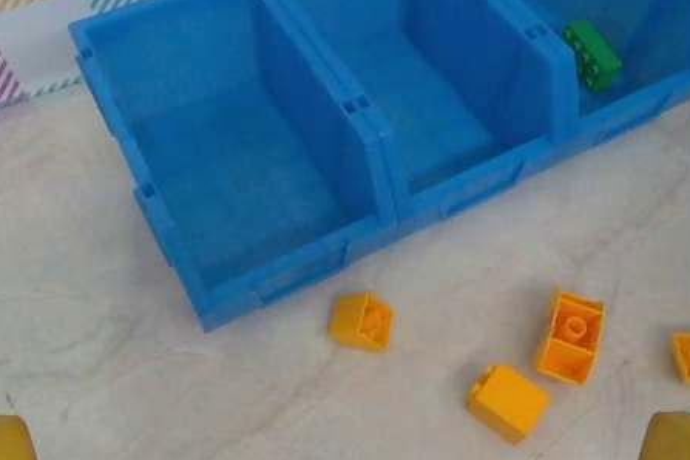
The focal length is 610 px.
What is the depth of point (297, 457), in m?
0.397
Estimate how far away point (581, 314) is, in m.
0.411
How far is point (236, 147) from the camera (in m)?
0.526
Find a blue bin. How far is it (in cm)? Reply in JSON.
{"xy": [263, 193], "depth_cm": 50.2}
